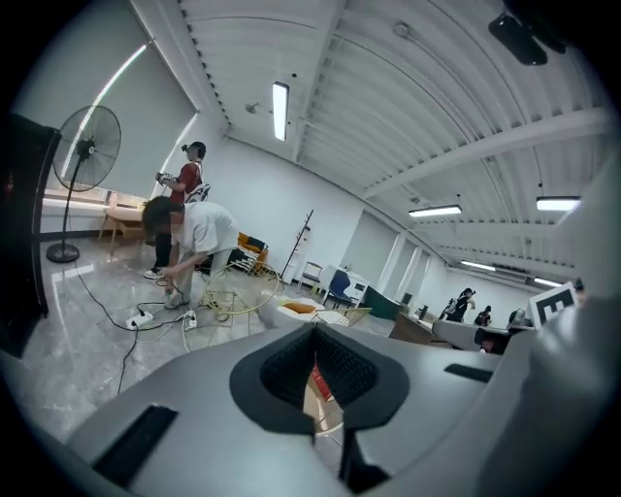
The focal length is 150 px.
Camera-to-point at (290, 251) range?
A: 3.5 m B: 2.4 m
A

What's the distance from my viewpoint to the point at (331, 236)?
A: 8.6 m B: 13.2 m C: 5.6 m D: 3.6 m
D

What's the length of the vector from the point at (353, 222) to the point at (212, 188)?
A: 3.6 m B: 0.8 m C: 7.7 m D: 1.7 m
A

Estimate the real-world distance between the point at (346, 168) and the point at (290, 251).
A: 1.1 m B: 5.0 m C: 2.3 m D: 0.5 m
C

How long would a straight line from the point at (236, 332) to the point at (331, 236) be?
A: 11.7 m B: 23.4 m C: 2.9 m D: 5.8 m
C

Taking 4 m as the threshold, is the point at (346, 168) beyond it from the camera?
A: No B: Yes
A

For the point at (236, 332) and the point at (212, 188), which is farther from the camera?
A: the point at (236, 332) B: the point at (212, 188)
B

